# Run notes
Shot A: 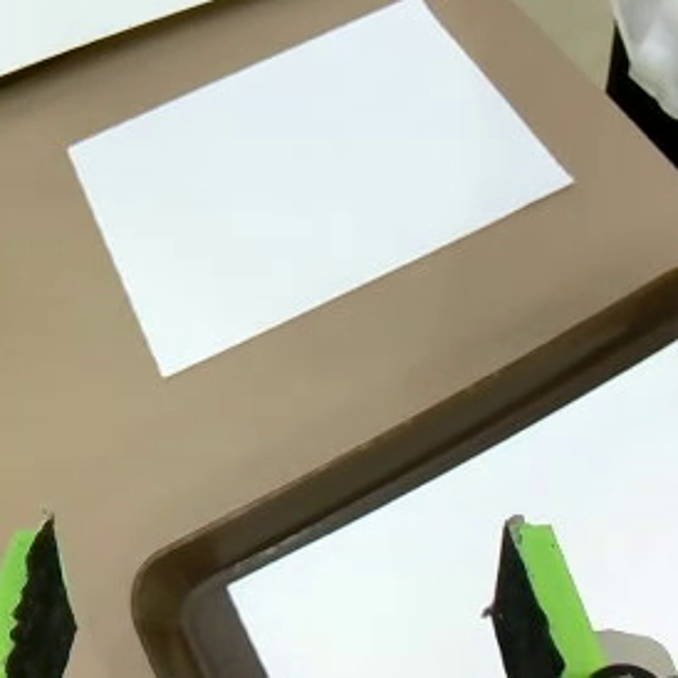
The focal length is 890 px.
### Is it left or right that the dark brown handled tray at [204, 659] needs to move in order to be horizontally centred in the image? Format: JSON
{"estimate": "right"}

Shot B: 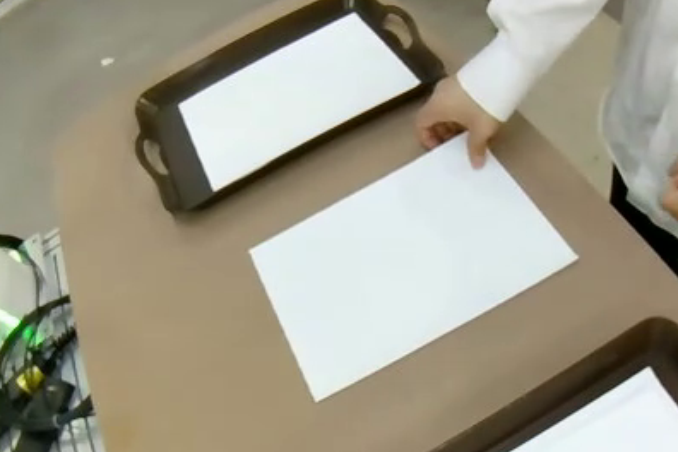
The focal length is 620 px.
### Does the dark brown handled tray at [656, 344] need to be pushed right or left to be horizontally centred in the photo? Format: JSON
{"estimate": "left"}

